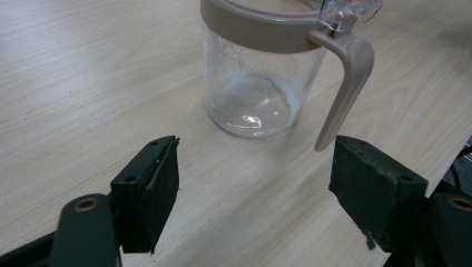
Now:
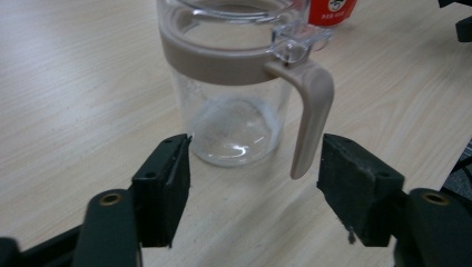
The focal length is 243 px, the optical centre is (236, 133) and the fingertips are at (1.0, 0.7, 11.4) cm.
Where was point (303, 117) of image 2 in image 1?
[342, 87]
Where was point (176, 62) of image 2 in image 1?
[216, 25]
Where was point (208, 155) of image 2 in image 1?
[229, 125]
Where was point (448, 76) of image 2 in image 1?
[458, 67]
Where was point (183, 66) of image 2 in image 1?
[223, 29]
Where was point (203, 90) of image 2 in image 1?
[241, 56]
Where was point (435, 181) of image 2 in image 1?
[443, 163]
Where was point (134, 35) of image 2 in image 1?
[147, 2]
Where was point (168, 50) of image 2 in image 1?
[207, 9]
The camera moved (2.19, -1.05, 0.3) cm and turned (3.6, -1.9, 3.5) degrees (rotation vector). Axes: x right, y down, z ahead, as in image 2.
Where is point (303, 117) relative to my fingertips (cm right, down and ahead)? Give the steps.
Same point in image 1: (342, 87)
Lens distortion: small
Without the rotation = (342, 87) rotated by (-3.6, 1.9, -3.5) degrees = (348, 95)
Parallax in x = 348 - 303 = 45 px
Pixels from centre = 348 - 236 = 112 px
Depth = (focal length * move right - pixels from centre * move ahead) / parallax = (243 * 2.19 - 112 * 0.3) / 45 = (532.17 - 33.6) / 45 = 498.57 / 45 = 11.1 cm
Right of the camera = (x - centre x) * depth / focal length = (303 - 236) * 11.1 / 243 = 3.1 cm
Down from the camera = (y - centre y) * depth / focal length = (117 - 133) * 11.1 / 243 = -0.7 cm
Offset = (right, down, depth) - fingertips = (3.1, -0.7, 11.1) - (1.0, 0.7, 11.4) = (2.1, -1.4, -0.3) cm
If I closed now, would that point be between the fingertips? maybe
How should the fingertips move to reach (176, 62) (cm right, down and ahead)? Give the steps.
Same point in image 1: (216, 25)
Lens distortion: small
Without the rotation = (216, 25) rotated by (-3.6, 1.9, -3.5) degrees = (219, 44)
Parallax in x = 219 - 176 = 43 px
Pixels from centre = 219 - 236 = -17 px
Depth = (focal length * move right - pixels from centre * move ahead) / parallax = (243 * 2.19 - (-17) * 0.3) / 43 = (532.17 - (-5.1)) / 43 = 537.27 / 43 = 12.5 cm
Right of the camera = (x - centre x) * depth / focal length = (176 - 236) * 12.5 / 243 = -3.1 cm
Down from the camera = (y - centre y) * depth / focal length = (62 - 133) * 12.5 / 243 = -3.7 cm
Offset = (right, down, depth) - fingertips = (-3.1, -3.7, 12.5) - (1.0, 0.7, 11.4) = (-4.1, -4.4, 1.1) cm
If I closed now, would that point be between the fingertips? no
